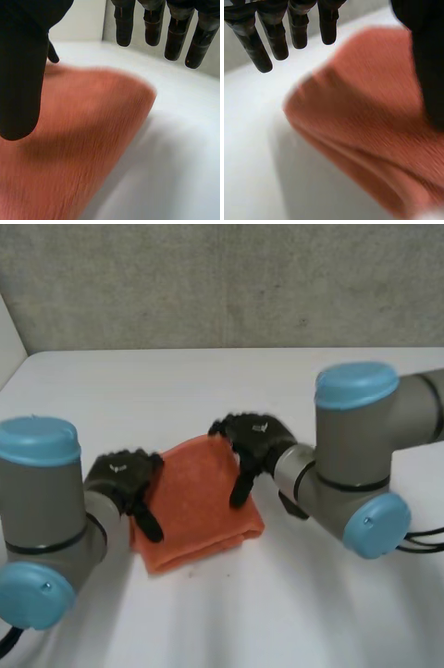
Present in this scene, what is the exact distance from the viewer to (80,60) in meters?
0.511

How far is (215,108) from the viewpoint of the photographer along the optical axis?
1.216 feet

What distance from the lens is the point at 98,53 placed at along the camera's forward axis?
0.620 metres

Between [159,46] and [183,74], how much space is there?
18.6 centimetres

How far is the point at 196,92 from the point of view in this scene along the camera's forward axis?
432mm

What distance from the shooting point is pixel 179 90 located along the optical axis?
430mm

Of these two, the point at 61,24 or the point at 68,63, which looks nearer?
the point at 68,63

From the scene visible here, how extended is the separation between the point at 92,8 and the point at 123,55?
0.286m

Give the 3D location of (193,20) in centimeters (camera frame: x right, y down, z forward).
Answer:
(26.9, -28.7, 56.3)

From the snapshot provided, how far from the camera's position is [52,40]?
2.288ft

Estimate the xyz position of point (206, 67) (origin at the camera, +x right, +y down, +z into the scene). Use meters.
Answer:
(0.315, -0.140, 0.572)

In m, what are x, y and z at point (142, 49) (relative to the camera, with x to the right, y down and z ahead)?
(0.132, -0.248, 0.731)

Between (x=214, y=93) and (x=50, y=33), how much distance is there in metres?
0.593

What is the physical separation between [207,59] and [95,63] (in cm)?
36.1

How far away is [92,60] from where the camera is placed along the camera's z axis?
1.741 ft

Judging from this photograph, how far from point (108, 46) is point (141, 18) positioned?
0.169 metres

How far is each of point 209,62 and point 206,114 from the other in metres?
0.305

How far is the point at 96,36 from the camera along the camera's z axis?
0.833 m

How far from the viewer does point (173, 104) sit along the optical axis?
35.7cm

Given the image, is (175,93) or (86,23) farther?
(86,23)
